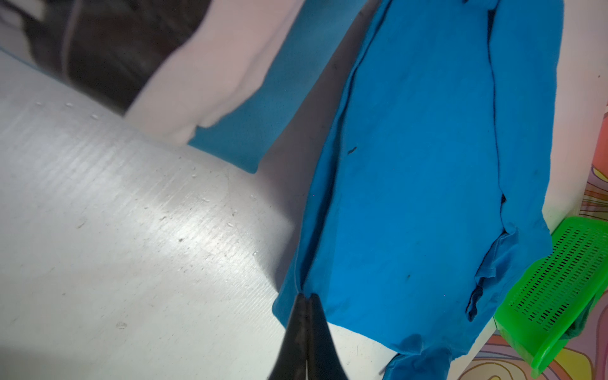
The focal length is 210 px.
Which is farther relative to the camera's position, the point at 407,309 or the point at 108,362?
the point at 407,309

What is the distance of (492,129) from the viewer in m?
0.214

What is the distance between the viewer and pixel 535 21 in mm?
179

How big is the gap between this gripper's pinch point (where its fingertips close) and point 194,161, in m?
0.090

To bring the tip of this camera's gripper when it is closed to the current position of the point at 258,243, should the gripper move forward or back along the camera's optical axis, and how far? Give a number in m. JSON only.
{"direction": "forward", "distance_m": 0.057}

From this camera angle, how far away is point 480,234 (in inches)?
11.55

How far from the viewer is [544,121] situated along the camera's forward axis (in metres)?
0.247

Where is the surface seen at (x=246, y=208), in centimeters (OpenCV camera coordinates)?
(-3.8, 1.3, 13.8)

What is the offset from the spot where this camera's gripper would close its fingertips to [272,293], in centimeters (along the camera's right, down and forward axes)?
(-2.7, 3.1, 8.0)

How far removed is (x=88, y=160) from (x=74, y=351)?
0.355ft

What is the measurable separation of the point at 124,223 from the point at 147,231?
11mm

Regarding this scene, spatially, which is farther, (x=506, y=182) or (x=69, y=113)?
(x=506, y=182)

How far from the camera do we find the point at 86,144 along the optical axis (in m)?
0.094

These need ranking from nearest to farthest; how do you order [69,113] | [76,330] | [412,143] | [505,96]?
[69,113]
[76,330]
[412,143]
[505,96]

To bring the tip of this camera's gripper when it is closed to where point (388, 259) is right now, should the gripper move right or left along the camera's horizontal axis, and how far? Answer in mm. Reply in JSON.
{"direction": "right", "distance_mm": 82}

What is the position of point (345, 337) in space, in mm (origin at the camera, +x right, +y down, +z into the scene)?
(45, 158, 239)

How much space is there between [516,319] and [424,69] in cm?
60.1

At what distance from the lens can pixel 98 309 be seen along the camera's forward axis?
12.0 centimetres

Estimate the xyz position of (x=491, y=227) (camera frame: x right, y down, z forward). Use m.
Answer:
(0.264, 0.055, 0.302)

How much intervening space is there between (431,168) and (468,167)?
61mm

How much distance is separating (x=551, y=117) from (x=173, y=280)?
411mm

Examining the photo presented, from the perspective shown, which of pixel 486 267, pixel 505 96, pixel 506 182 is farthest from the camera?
pixel 486 267

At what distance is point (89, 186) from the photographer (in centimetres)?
9.9

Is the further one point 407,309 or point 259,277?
point 407,309

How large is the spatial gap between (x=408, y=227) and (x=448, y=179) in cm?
5.9

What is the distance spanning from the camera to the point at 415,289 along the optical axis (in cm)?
26.2

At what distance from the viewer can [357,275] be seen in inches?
7.77
